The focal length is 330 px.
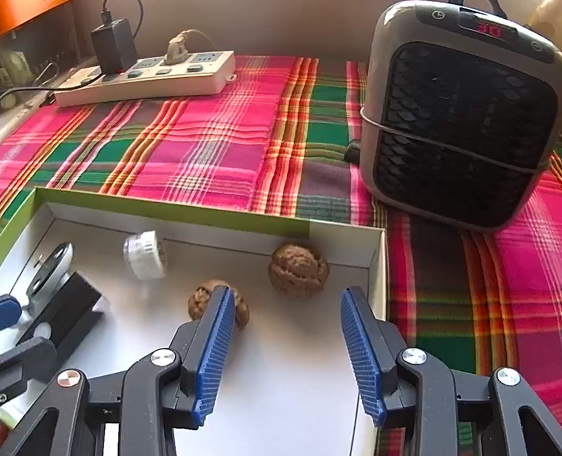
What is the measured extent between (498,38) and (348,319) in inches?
5.60

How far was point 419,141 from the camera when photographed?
158mm

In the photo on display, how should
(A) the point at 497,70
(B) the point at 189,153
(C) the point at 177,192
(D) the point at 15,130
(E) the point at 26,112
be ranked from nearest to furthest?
(A) the point at 497,70
(C) the point at 177,192
(B) the point at 189,153
(D) the point at 15,130
(E) the point at 26,112

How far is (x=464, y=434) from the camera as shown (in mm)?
115

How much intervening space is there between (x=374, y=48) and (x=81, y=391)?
18.9 centimetres

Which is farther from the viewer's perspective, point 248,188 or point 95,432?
point 248,188

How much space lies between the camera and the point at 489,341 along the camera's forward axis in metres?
0.144

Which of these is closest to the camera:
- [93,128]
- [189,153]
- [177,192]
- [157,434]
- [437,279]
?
[157,434]

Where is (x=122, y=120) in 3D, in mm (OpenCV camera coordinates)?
(-172, -114, 307)

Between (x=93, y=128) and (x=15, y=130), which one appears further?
(x=15, y=130)

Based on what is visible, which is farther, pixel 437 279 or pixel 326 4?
pixel 326 4

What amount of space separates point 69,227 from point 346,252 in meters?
0.195

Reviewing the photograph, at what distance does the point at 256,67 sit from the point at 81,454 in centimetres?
40.4

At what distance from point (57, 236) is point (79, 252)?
0.032 metres

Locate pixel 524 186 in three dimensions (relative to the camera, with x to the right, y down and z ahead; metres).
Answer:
(0.135, -0.021, 0.143)

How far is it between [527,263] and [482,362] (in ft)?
0.278

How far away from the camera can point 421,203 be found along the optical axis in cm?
18.3

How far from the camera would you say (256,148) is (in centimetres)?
25.6

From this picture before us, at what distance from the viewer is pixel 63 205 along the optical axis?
7.66 inches

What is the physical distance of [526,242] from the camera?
0.184 metres

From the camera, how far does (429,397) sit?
0.204ft

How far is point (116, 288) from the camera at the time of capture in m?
0.174

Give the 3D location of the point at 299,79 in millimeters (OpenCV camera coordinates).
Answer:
(21, -167, 339)
